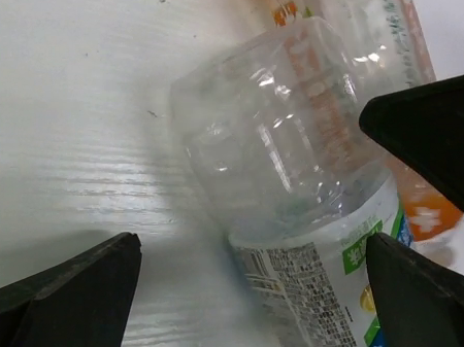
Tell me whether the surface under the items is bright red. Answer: No, it is pale.
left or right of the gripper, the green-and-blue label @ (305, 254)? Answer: Right.
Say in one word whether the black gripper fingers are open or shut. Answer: Open
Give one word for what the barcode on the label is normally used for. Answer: Scanning
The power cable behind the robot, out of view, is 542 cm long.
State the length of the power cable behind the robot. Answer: The power cable is 542 cm long.
